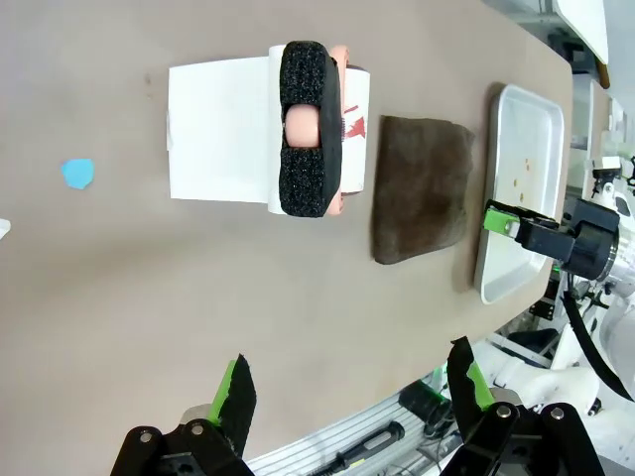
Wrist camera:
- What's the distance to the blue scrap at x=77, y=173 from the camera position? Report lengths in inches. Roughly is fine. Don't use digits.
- Nine inches.
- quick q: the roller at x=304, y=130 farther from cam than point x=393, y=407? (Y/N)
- N.
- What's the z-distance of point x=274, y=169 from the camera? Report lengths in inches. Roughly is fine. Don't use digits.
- Nine inches.
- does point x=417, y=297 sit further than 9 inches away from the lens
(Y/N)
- Y.
